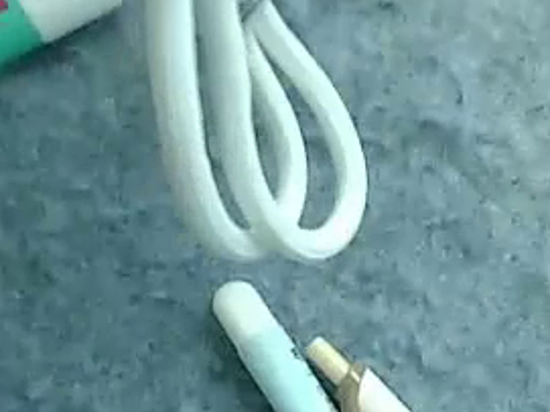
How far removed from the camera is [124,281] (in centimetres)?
22.8

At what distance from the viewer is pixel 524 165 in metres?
0.236

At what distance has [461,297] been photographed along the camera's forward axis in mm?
225

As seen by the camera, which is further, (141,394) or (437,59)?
(437,59)

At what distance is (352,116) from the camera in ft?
0.790

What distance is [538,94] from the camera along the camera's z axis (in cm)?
24.3

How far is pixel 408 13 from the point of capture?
25.0 cm

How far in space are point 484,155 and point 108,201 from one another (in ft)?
0.311

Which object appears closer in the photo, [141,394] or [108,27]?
[141,394]

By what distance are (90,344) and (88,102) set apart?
61 mm

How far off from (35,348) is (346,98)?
9.7 cm

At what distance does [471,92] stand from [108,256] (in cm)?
10.2

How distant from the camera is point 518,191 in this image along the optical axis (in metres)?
0.234

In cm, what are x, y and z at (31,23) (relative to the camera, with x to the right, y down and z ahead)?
(-5.5, -4.1, 23.3)

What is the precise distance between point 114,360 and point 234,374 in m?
0.028

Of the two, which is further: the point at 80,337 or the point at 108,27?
the point at 108,27

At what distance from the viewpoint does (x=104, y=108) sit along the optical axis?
0.794 ft

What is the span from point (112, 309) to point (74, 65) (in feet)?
0.206

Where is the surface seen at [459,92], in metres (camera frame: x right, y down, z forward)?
(0.049, -0.030, 0.243)

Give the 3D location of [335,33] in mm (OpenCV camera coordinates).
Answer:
(16, -45, 248)

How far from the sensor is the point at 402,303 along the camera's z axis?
225mm
